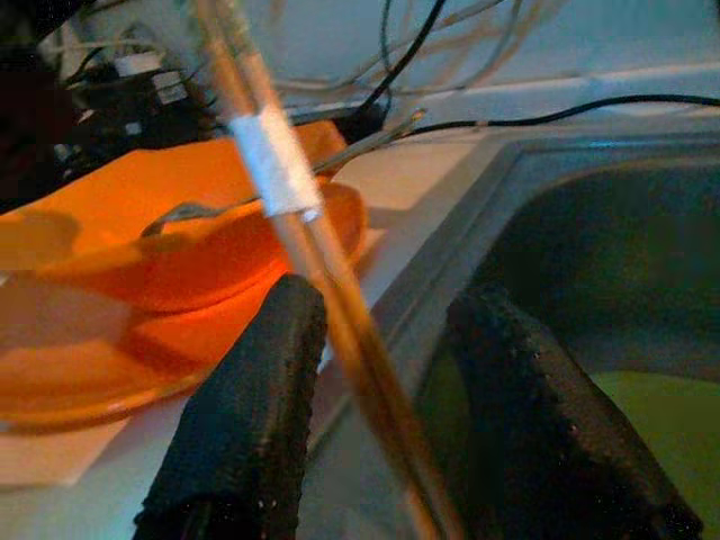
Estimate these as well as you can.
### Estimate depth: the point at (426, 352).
18.2 cm.

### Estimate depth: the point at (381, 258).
25.0 cm.

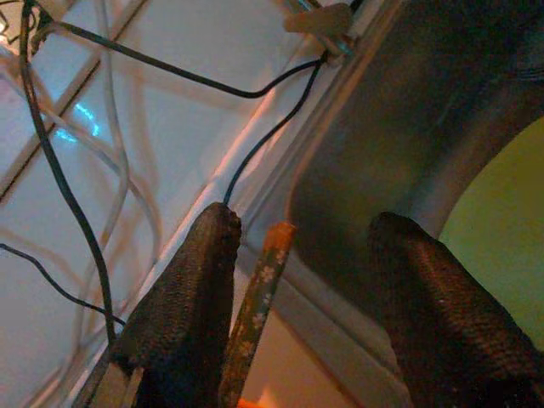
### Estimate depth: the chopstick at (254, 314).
9.2 cm.

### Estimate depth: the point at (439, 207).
35.3 cm.

